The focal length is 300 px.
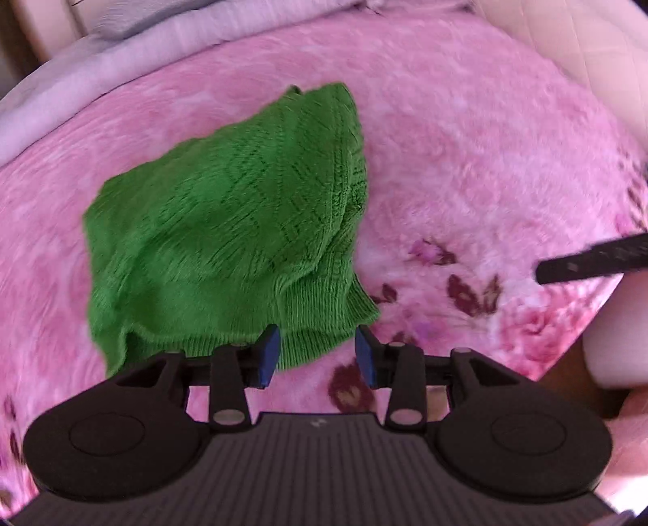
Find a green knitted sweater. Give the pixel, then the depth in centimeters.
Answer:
[227, 227], 27.1 centimeters

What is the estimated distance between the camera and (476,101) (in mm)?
424

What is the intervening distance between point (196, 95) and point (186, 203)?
1.078ft

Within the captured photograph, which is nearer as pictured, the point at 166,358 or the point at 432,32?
the point at 166,358

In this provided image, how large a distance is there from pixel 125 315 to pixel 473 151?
458mm

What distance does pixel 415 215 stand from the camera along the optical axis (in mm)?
320

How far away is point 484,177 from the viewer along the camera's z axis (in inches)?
13.54

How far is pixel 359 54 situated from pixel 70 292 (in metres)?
0.63

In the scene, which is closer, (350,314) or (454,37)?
(350,314)

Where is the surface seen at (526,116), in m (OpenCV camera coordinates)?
(0.369, -0.259, 0.405)

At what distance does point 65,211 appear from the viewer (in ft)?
1.17

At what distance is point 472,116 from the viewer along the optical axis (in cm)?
40.4

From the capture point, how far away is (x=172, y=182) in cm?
26.3

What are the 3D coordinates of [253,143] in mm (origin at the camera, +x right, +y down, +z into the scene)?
(-65, -117, 282)

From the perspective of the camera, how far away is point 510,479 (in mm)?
37

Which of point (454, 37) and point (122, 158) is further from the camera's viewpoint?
point (454, 37)

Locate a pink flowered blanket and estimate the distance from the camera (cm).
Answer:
(466, 162), 35.6 cm

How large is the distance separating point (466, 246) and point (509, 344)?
0.11 m

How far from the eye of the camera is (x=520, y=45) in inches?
21.52
